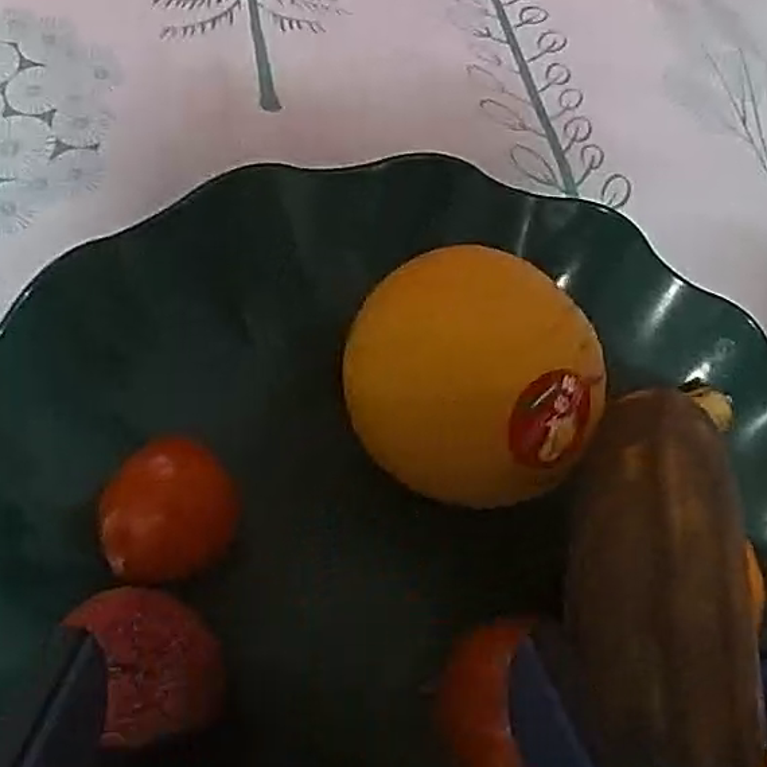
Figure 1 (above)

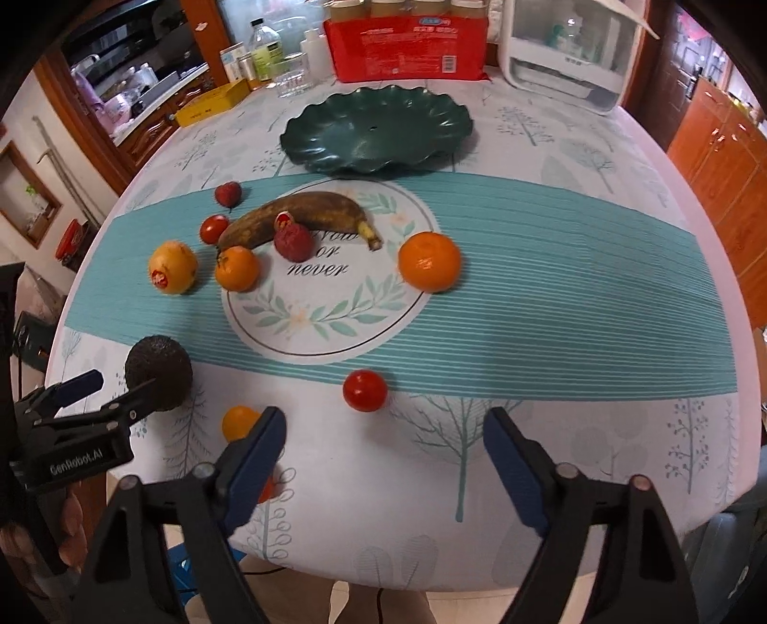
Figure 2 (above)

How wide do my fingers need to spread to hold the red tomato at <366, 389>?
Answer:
I'd say 2.9 cm.
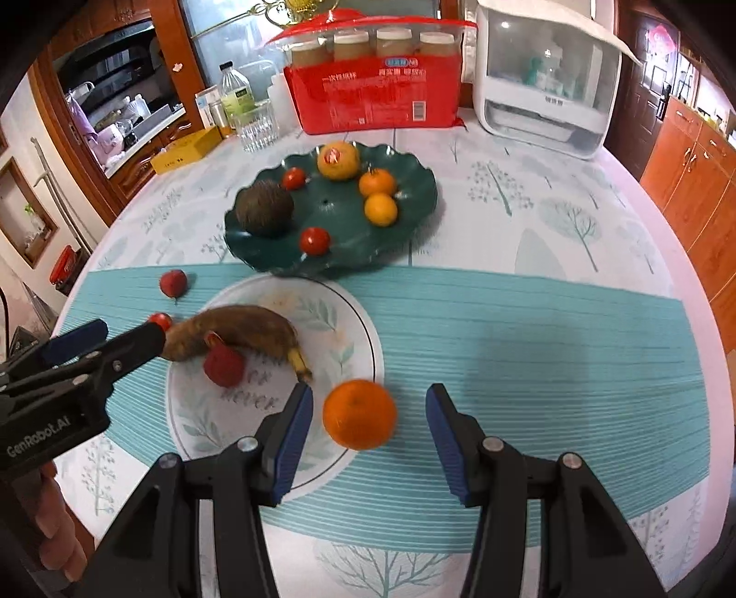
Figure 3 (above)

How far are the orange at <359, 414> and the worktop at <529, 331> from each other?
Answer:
Roughly 15.5 cm in a straight line.
